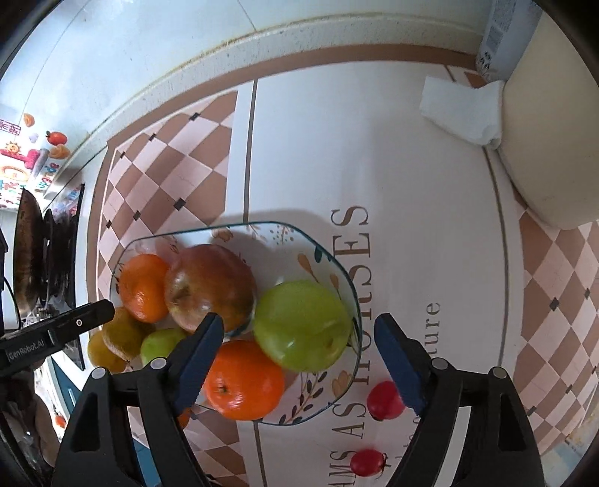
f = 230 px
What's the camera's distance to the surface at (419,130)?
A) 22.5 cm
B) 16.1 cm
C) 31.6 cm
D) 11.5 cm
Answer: B
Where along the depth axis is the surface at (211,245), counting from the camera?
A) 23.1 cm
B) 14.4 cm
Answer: B
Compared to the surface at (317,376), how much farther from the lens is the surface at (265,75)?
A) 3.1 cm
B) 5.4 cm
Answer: B
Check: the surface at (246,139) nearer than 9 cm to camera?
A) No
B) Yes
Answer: A
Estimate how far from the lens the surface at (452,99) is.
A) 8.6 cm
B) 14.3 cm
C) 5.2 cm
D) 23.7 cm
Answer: B
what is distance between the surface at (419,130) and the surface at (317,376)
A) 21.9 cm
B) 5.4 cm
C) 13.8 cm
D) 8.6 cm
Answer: A
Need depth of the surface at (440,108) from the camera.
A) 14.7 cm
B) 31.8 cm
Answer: A
